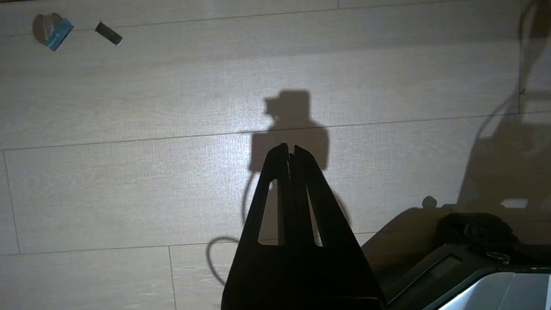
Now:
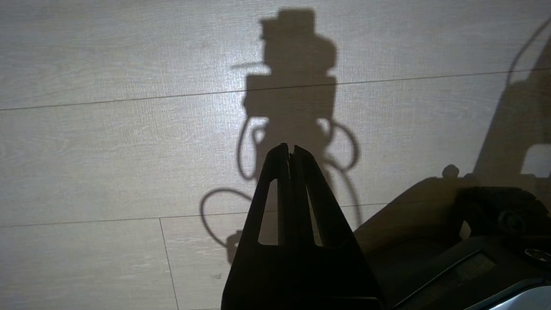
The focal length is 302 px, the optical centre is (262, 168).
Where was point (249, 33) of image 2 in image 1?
[253, 87]
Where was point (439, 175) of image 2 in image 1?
[420, 205]
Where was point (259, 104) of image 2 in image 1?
[261, 143]
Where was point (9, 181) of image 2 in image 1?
[37, 210]
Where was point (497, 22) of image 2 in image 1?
[449, 79]
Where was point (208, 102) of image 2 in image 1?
[217, 142]
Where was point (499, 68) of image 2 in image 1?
[458, 114]
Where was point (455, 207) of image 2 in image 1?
[437, 235]
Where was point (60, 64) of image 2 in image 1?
[97, 110]
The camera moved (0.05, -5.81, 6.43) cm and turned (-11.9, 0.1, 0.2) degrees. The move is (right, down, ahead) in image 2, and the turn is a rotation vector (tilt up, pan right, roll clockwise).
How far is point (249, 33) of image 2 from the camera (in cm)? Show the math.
Match in image 1: (253, 87)
Lens distortion: small
Without the rotation = (253, 87) rotated by (11.9, -0.1, -0.2) degrees = (251, 15)
Parallax in y = 15 − 33 = -18 px
Pixels from centre = 15 − 168 = -153 px
Depth = (focal length × move down − pixels from centre × move ahead) / parallax = (302 × (-5.81) − (-153) × 6.43) / (-18) = (-1754.62 − (-983.79)) / (-18) = -770.83 / (-18) = 42.8 cm
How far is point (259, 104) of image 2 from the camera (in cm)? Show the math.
Match in image 1: (261, 143)
Lens distortion: small
Without the rotation = (261, 143) rotated by (11.9, -0.1, -0.2) degrees = (260, 78)
Parallax in y = 78 − 104 = -26 px
Pixels from centre = 78 − 168 = -90 px
Depth = (focal length × move down − pixels from centre × move ahead) / parallax = (302 × (-5.81) − (-90) × 6.43) / (-26) = (-1754.62 − (-578.7)) / (-26) = -1175.92 / (-26) = 45.2 cm
